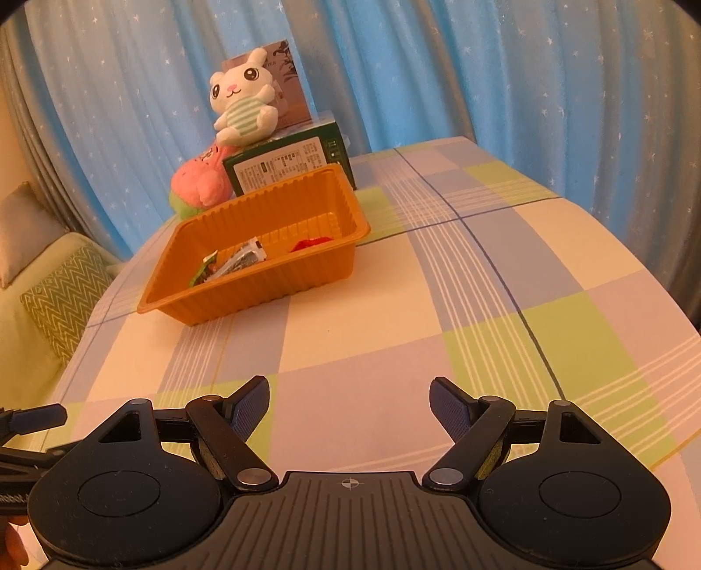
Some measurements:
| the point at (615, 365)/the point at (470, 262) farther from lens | The point at (470, 262) |
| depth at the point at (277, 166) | 0.500 metres |
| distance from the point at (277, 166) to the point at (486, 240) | 0.350 metres |
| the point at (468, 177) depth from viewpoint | 0.478 metres |
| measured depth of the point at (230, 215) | 0.459 metres |
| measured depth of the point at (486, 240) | 0.343 metres |
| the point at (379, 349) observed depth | 0.273 metres |
